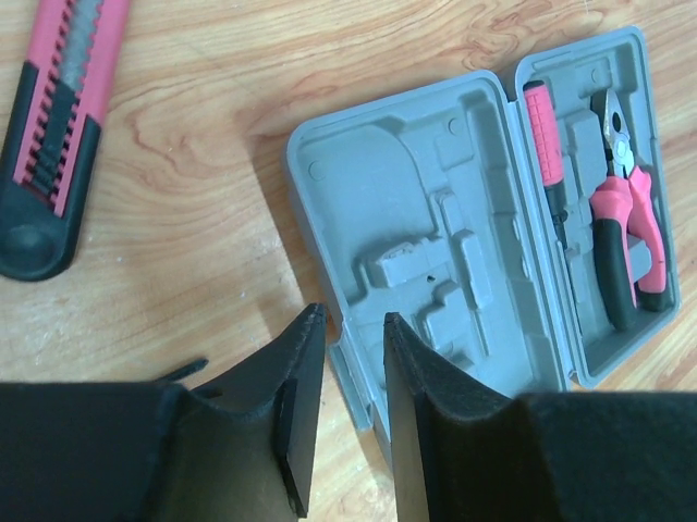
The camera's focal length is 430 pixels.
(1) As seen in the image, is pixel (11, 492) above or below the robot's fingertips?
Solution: In the image, pixel (11, 492) is below the robot's fingertips.
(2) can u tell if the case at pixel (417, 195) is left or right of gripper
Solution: Going by the photo, right.
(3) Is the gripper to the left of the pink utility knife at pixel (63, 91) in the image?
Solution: no
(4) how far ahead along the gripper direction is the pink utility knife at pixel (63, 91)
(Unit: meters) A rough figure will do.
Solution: I'd say 0.05 meters.
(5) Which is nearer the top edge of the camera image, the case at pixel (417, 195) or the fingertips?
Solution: The case at pixel (417, 195) is closer to the top edge than the fingertips.
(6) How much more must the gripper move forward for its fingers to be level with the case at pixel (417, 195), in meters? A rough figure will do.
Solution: Still 0.08 meters.
